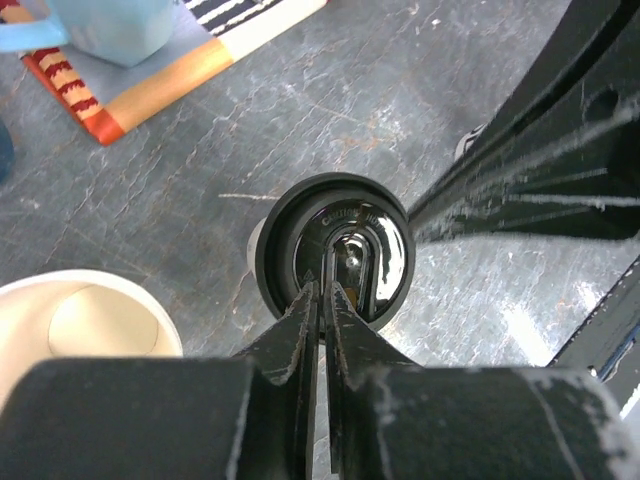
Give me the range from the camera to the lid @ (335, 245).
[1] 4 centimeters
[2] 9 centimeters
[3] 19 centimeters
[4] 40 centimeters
[3] 19 centimeters
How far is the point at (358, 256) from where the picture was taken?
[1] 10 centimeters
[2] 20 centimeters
[2] 20 centimeters
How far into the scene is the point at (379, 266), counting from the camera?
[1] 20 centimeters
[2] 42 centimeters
[1] 20 centimeters
